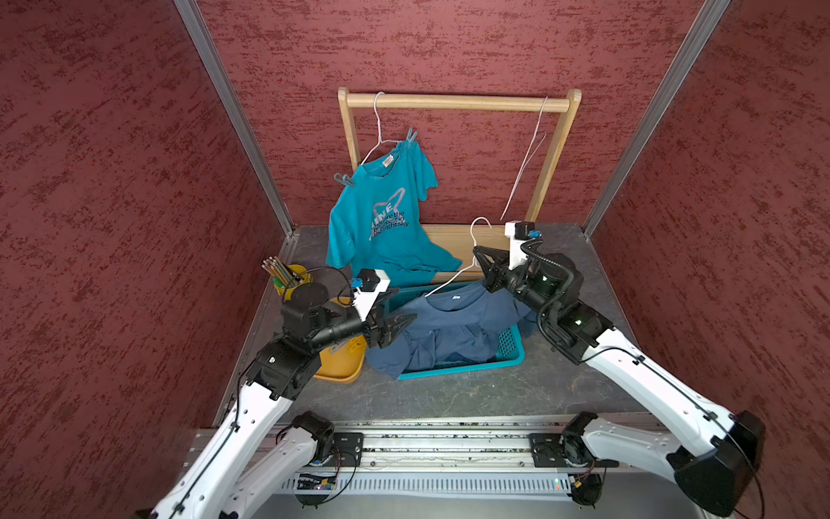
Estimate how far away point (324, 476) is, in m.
0.728
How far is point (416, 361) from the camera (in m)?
0.830
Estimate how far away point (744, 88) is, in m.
0.662
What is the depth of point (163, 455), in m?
0.676
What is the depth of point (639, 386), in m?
0.457
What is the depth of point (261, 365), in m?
0.475
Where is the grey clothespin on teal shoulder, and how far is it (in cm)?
(345, 180), 71.1 cm
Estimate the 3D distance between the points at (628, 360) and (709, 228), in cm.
50.6
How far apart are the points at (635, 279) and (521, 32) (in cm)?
79.1
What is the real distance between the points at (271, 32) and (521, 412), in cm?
113.5
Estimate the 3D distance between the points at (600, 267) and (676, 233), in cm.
34.9
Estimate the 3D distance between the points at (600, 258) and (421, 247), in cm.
68.7
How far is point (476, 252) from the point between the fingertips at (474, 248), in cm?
1.4
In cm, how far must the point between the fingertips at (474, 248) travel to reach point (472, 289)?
10.3
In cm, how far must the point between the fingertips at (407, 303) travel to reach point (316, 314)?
19.8
